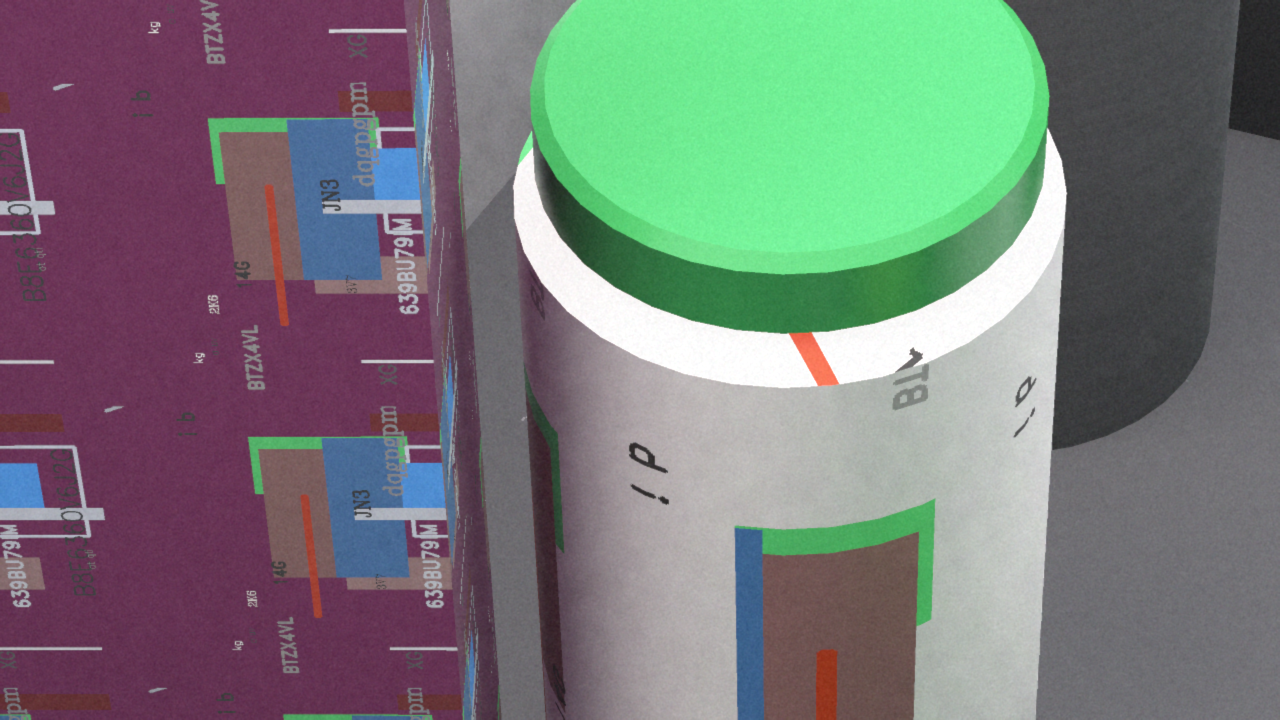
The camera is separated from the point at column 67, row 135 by 0.556 metres.
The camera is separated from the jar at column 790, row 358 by 0.595 metres.
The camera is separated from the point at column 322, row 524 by 0.606 metres.
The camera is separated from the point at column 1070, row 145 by 0.714 metres.
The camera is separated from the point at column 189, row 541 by 0.610 metres.
